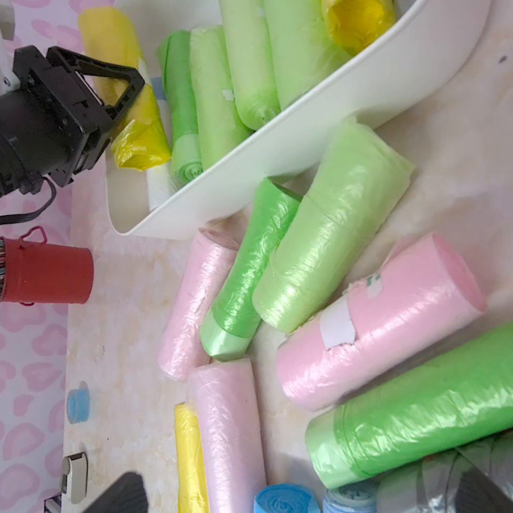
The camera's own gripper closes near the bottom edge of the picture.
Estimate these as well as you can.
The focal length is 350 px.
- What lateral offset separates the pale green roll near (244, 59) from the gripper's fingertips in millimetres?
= 42 left
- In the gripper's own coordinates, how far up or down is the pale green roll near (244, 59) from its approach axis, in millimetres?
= 116 up
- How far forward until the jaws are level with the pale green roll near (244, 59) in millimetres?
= 264
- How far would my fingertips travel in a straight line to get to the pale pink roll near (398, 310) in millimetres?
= 115
